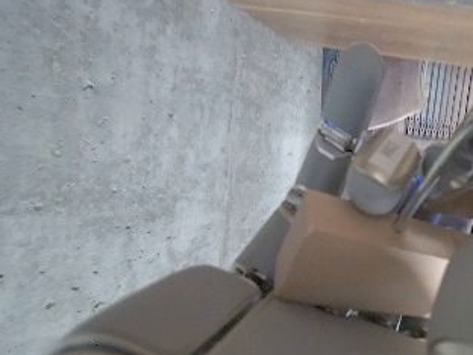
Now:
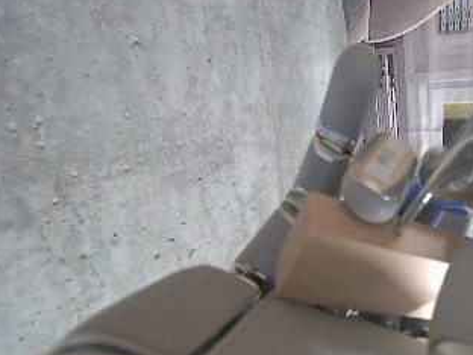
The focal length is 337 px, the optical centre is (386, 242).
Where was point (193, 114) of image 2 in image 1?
[138, 163]
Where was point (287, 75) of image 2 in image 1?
[254, 141]
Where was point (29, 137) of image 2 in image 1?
out of view
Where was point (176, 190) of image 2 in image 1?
[96, 236]
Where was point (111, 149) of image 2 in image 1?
[25, 184]
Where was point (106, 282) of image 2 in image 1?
out of view
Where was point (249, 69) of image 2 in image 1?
[213, 130]
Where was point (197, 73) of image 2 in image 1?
[153, 125]
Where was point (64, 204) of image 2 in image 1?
out of view
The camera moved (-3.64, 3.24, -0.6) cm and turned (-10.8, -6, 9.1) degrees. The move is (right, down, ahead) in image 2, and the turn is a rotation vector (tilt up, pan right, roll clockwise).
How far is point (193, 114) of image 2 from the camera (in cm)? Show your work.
In image 1: (138, 163)
Lens distortion: small, but non-square pixels can throw off triangulation
Depth by eye ≈ 49.9 cm
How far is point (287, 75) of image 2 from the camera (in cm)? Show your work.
In image 1: (254, 141)
Lens distortion: small, but non-square pixels can throw off triangulation
Depth by eye ≈ 67.5 cm
